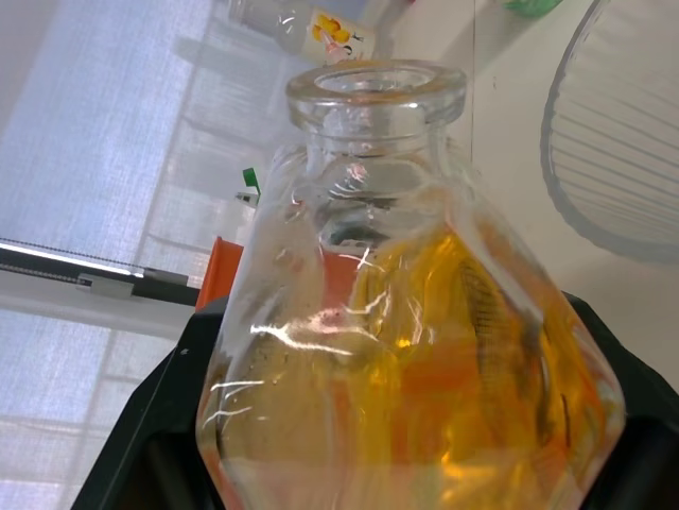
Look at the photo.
How much greater is the camera distance to pixel (208, 119) than to pixel (70, 201)?
a. 0.121 m b. 0.074 m
=> a
Distance of pixel (171, 148) from the lens?
a. 0.749 m b. 1.544 m
=> a
Estimate the camera's range to pixel (86, 111).
a. 0.707 m b. 1.554 m c. 3.417 m
=> a
Looking at this photo, what's the depth of pixel (181, 268)?
a. 0.699 m b. 0.346 m
=> a
Say the depth of pixel (116, 206).
a. 0.691 m b. 1.335 m
=> a
Next, the distance between pixel (171, 148) and pixel (181, 268).
a. 0.222 m b. 0.408 m c. 0.066 m d. 0.121 m
=> a
Would pixel (36, 41) be more than 0.37 m from the camera in this shot?
a. No b. Yes
=> b
